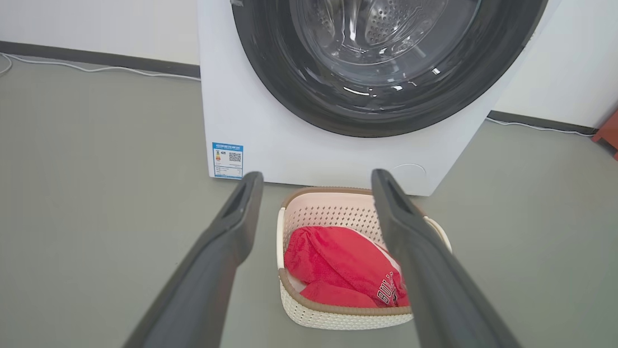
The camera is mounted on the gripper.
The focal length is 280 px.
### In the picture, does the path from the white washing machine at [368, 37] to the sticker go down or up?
down

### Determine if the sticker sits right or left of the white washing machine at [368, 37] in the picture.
left

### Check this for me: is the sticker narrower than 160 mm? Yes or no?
yes

